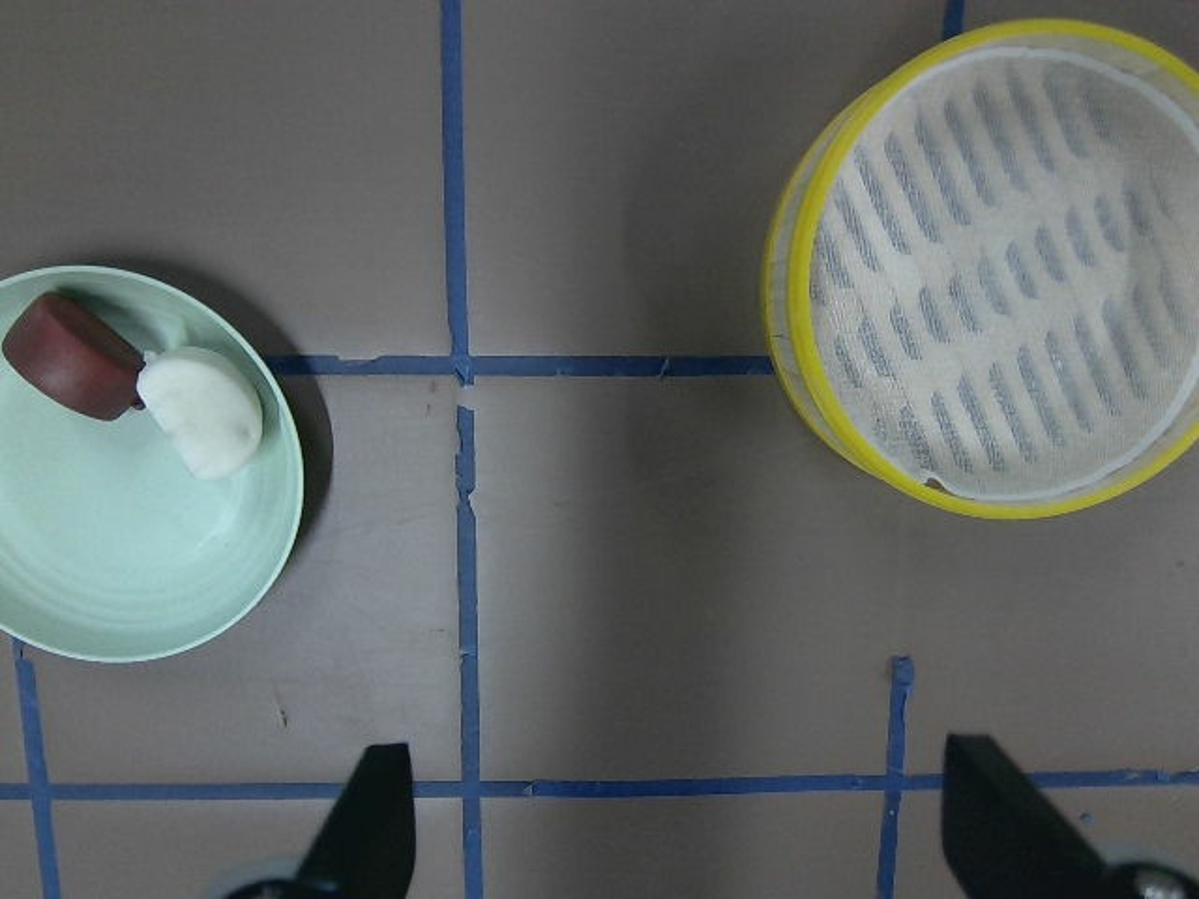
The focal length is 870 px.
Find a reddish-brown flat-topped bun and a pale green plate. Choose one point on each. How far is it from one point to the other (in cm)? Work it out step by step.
Reddish-brown flat-topped bun: pixel (60, 347), depth ≈ 40.5 cm
Pale green plate: pixel (132, 560), depth ≈ 46.3 cm
Offset across the image ≈ 10.7 cm
Depth offset = 46.3 - 40.5 = 5.8 cm
Distance = √(offset across the image² + depth offset²) = √(10.7² + 5.8²) = 12.2 cm
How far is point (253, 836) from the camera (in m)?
0.496
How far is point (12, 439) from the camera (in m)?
0.451
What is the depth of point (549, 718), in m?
0.488
